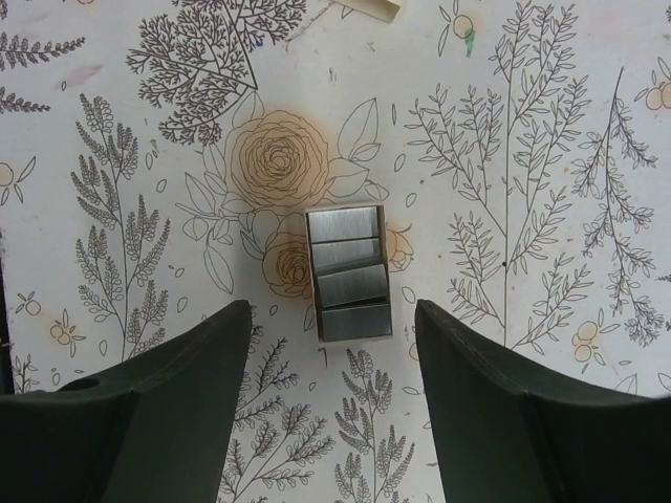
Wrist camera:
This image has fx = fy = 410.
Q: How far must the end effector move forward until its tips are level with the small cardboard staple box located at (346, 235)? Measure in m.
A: 0.027 m.
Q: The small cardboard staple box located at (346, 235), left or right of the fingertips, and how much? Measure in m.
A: Right by 0.005 m.
